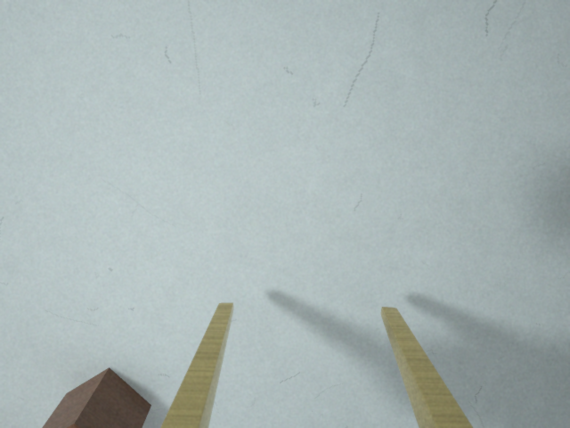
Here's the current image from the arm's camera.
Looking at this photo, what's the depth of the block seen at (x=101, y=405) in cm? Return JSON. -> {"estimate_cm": 17.2}
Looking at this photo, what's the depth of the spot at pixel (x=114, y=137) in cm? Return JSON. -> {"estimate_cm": 14.3}
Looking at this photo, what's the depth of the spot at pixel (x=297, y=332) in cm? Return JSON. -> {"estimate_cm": 17.8}
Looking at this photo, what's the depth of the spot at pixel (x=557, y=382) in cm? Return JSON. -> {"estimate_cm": 18.9}
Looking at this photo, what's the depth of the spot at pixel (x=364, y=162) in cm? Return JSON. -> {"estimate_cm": 14.6}
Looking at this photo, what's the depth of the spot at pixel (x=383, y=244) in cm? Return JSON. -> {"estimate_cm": 16.0}
